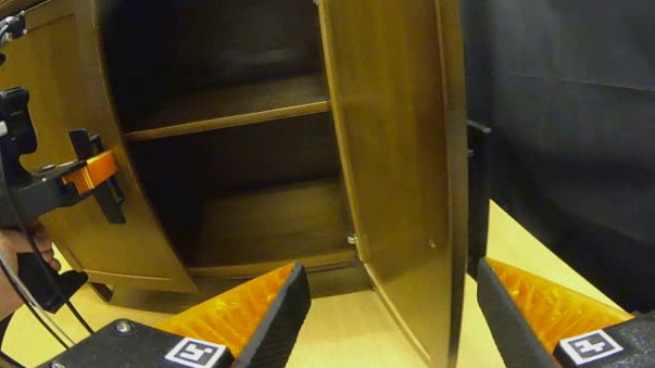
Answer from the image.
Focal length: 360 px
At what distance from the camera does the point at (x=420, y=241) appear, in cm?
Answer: Estimated at 21 cm.
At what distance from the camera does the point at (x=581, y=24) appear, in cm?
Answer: Estimated at 56 cm.
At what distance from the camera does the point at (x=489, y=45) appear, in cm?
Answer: Estimated at 87 cm.
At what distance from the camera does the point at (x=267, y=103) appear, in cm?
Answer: Estimated at 43 cm.
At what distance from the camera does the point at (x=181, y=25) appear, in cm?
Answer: Estimated at 61 cm.
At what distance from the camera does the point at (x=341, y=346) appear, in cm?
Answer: Estimated at 47 cm.
